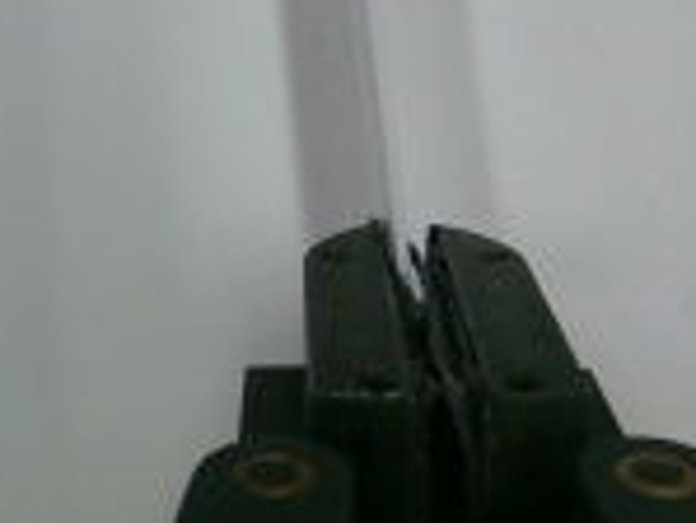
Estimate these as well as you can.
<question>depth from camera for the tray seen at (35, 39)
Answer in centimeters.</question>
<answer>21.5 centimeters</answer>
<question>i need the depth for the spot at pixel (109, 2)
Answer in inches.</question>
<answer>8.5 inches</answer>
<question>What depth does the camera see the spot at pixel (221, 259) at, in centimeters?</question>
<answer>20.0 centimeters</answer>
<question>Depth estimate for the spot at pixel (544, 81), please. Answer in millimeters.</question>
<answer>213 millimeters</answer>
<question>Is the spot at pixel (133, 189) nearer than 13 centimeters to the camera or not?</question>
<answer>Nope</answer>
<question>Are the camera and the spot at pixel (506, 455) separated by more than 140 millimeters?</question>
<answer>Nope</answer>
